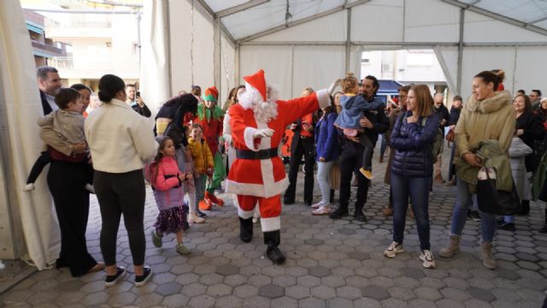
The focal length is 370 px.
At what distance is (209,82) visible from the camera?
767 cm

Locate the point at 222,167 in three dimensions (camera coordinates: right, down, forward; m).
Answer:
(-0.73, 0.19, 5.32)

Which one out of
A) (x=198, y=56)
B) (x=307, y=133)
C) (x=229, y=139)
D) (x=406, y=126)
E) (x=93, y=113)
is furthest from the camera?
(x=198, y=56)

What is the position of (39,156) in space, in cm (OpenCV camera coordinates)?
(-193, 2, 305)

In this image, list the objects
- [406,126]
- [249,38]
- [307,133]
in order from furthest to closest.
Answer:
[249,38] > [307,133] > [406,126]

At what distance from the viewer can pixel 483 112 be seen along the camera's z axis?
10.6 ft

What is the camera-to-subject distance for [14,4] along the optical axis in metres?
2.92

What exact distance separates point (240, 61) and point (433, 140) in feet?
28.8

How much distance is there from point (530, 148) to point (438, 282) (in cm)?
238

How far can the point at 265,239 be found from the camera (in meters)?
3.50

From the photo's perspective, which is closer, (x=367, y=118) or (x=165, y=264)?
(x=165, y=264)

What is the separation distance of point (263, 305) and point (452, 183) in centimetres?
526

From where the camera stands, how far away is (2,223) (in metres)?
3.09

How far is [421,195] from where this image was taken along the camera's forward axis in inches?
128

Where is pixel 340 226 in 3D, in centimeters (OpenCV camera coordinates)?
(80, 87, 445)

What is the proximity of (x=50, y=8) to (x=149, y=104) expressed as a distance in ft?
19.2

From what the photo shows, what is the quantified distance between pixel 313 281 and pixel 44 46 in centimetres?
2719

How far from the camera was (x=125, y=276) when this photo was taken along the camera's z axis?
3.12 metres

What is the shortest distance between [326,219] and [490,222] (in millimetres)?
1912

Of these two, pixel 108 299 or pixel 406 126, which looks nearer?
pixel 108 299

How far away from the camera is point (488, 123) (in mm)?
3217

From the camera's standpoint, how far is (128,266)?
336 cm

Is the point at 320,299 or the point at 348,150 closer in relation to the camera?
the point at 320,299
